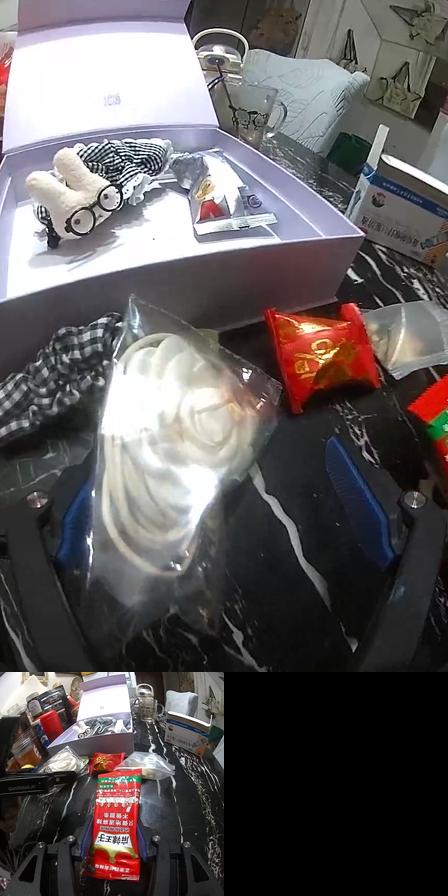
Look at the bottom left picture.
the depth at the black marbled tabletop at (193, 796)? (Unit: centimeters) roughly 13.6 cm
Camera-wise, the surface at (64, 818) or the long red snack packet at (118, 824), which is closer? the long red snack packet at (118, 824)
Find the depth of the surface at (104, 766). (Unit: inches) roughly 7.3 in
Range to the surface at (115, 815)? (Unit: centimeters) roughly 10.8 cm
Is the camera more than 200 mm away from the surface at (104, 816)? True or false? false
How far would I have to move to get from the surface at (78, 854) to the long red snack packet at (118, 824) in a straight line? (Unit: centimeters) roughly 5.3 cm
